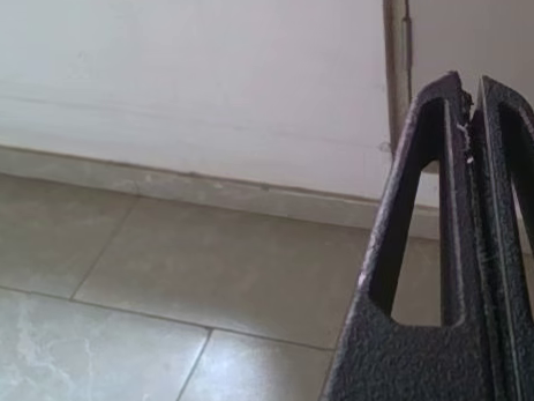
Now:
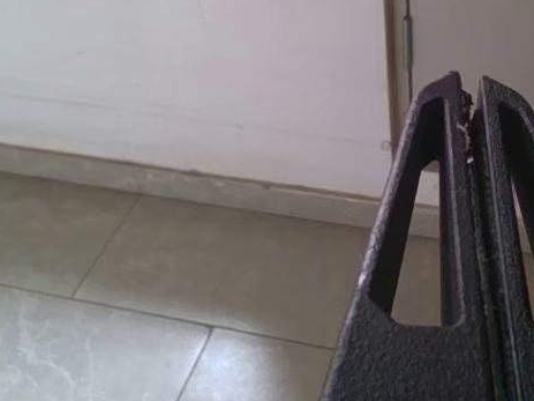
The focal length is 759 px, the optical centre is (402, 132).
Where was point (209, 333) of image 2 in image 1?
[208, 334]
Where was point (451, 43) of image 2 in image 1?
[449, 44]
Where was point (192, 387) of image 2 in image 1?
[191, 389]
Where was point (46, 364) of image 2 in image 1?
[45, 366]
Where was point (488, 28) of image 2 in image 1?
[487, 29]
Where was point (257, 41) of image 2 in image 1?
[257, 42]
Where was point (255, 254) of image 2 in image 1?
[254, 256]
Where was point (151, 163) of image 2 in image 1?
[150, 165]
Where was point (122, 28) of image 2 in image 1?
[122, 30]
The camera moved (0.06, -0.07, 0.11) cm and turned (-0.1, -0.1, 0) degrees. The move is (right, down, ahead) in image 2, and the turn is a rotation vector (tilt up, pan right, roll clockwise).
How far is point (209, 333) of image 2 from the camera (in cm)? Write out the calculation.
Same point in image 1: (208, 334)
Lens distortion: small
With the camera's turn undone = (208, 334) rotated by (0.1, 0.1, 0) degrees = (210, 332)
Disparity in x = 210 - 209 = 1 px, too small to triangulate
Estimated depth: about 138.4 cm
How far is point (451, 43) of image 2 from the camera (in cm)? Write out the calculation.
Same point in image 1: (449, 44)
Lens distortion: small
With the camera's turn undone = (449, 44) rotated by (0.1, 0.1, 0) degrees = (450, 43)
Disparity in x = 450 - 451 = -1 px, too small to triangulate
Estimated depth: about 127.7 cm
